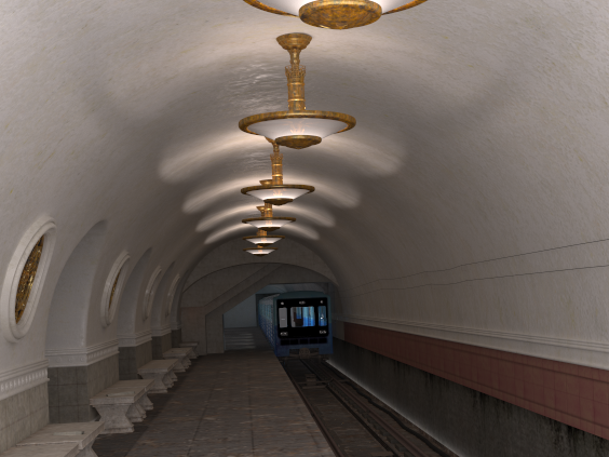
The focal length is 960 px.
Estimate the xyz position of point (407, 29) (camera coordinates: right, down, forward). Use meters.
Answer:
(0.83, -1.60, 7.79)

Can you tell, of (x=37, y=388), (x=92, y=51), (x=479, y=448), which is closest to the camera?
(x=92, y=51)

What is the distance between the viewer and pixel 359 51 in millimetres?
8702

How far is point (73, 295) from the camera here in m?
13.5

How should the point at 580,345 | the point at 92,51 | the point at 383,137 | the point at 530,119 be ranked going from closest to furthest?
the point at 92,51 → the point at 530,119 → the point at 580,345 → the point at 383,137

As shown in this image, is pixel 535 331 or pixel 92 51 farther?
pixel 535 331

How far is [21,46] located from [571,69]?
372 cm

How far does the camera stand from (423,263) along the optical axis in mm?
16702

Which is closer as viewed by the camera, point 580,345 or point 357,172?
point 580,345

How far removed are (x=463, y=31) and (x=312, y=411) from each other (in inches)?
617

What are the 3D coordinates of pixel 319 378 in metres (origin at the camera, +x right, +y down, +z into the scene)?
(0.52, 5.42, 34.38)

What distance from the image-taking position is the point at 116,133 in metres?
9.38

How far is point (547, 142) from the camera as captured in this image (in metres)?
8.32

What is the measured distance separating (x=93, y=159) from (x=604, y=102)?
4.96 m

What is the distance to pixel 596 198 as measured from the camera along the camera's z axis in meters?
8.13

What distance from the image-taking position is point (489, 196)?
430 inches

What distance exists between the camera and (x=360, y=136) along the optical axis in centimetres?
1247

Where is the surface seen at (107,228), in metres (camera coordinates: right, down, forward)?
(-2.55, 0.01, 12.76)

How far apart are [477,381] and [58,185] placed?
7.38 m

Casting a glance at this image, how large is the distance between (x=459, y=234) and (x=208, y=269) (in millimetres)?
19624

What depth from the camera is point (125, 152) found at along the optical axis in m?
10.4

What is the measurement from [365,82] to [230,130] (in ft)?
9.74

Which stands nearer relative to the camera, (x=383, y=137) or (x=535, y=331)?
(x=535, y=331)
